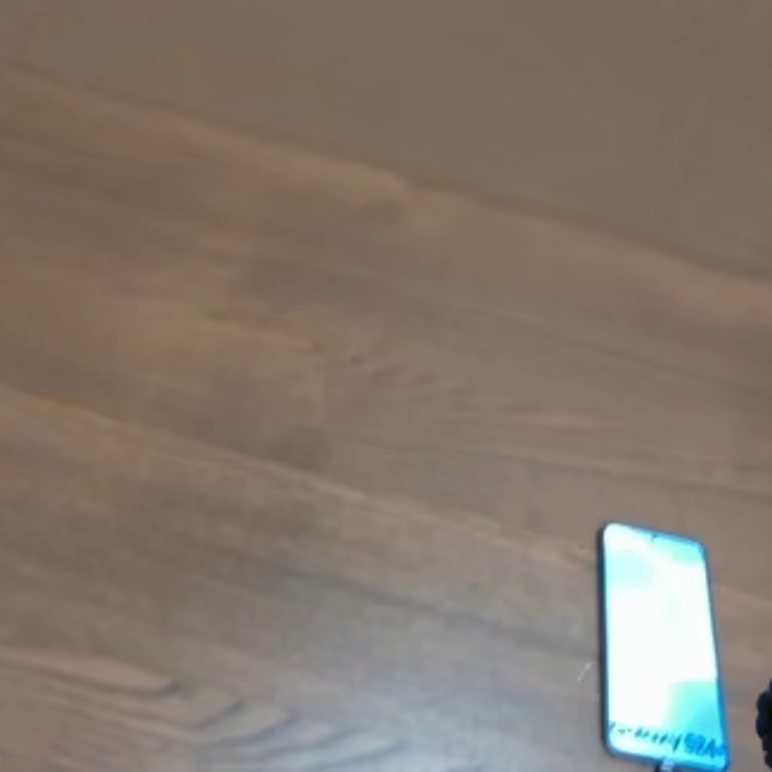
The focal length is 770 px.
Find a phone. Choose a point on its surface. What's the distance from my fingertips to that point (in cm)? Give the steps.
Where the fingertips would meet: at (345, 700), depth ≈ 9.5 cm
Phone: at (664, 695), depth ≈ 47.6 cm
Ahead = object depth - fingertip depth = 47.6 - 9.5 = 38.1 cm
Right of the fingertips ≈ 19.5 cm
Down from the fingertips ≈ 13.3 cm
Straight-line distance = √(ahead² + right² + down²) = √(38.1² + 19.5² + 13.3²) = 44.8 cm
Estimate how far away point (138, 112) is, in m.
0.76
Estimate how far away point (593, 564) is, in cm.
53.2
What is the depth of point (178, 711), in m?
0.43
